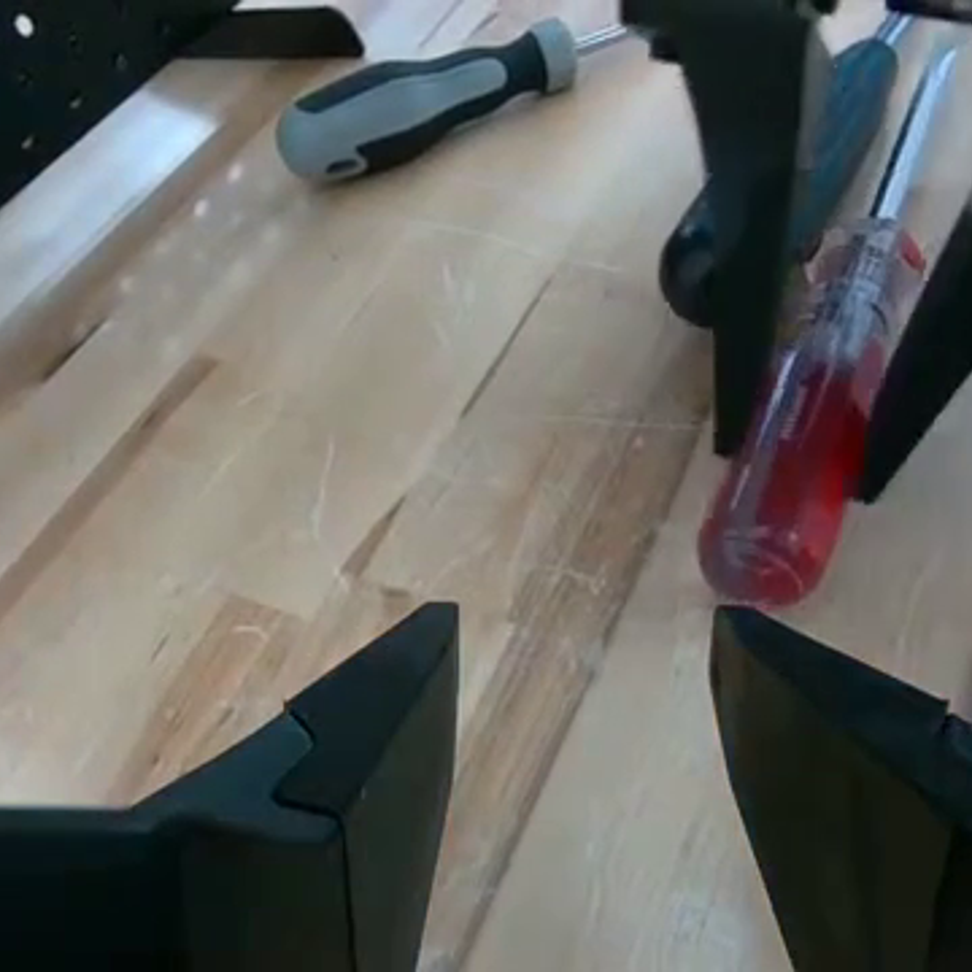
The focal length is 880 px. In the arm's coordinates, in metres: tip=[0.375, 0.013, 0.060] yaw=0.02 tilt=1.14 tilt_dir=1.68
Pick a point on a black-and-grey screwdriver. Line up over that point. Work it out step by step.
Black-and-grey screwdriver: at (419, 109)
Spot straight below the gripper: (628, 824)
Offset right in the picture ≈ -0.042 m
Offset up in the picture ≈ 0.225 m
Picture right, in the arm's axes = (cos(yaw), sin(yaw)) = (cos(0.02), sin(0.02)) = (1.000, 0.020)
Picture up, in the arm's axes = (-sin(yaw), cos(yaw)) = (-0.020, 1.000)
Move = offset right * picture right + offset up * picture up = -0.042 * (1.000, 0.020) + 0.225 * (-0.020, 1.000) = (-0.046, 0.224) m
New position = tip + move = (0.375, 0.013) + (-0.046, 0.224) = (0.329, 0.237) m
Distance to move = sqrt((-0.046)^2 + 0.224^2) = 0.229 m
Lined up before moving (within 0.02 m)? 0.229 >= 0.02, so no
